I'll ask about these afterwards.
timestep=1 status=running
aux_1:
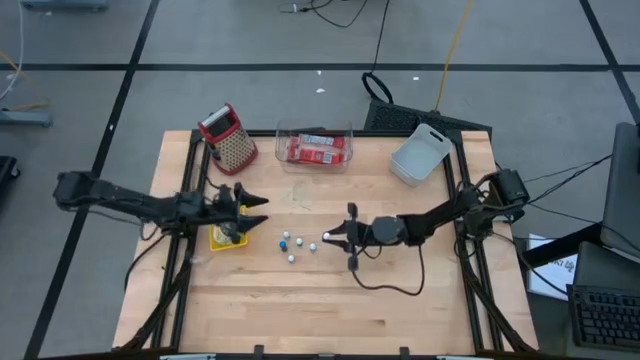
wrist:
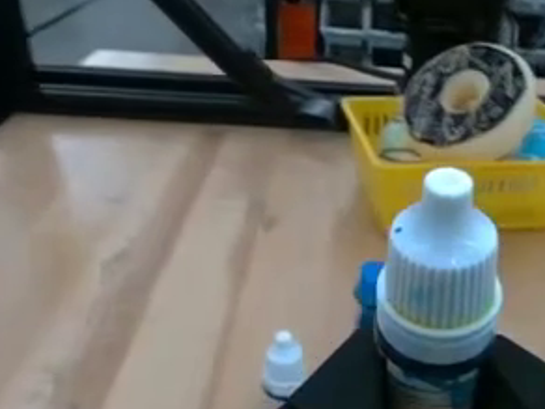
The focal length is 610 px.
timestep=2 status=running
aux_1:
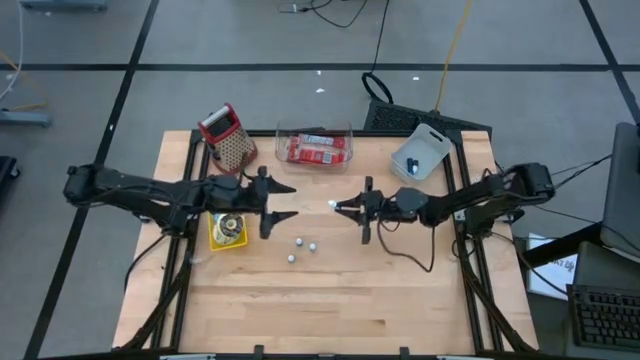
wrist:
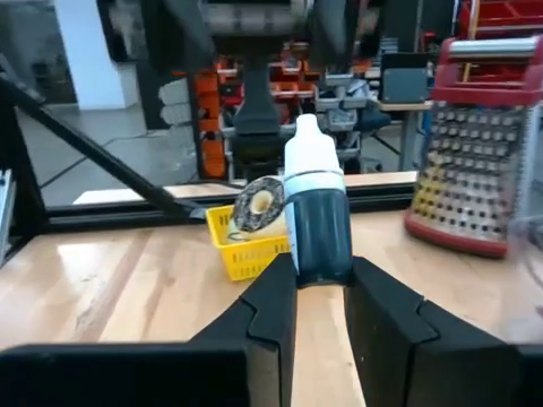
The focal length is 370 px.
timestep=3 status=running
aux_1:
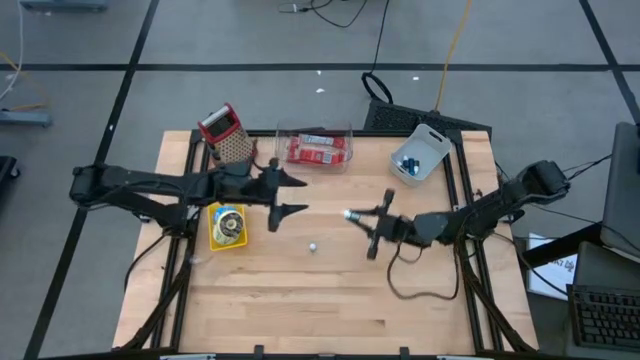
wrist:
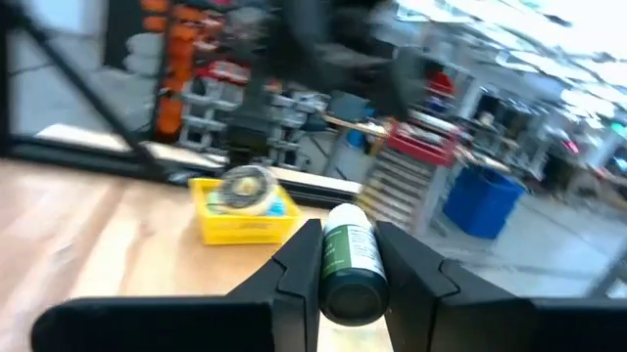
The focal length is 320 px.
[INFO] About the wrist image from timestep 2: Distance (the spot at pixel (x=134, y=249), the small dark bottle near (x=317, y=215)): 47.4 cm
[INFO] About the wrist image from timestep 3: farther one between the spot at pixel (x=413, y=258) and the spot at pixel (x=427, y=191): The spot at pixel (x=427, y=191)
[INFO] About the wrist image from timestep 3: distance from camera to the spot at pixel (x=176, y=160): 62.5 cm
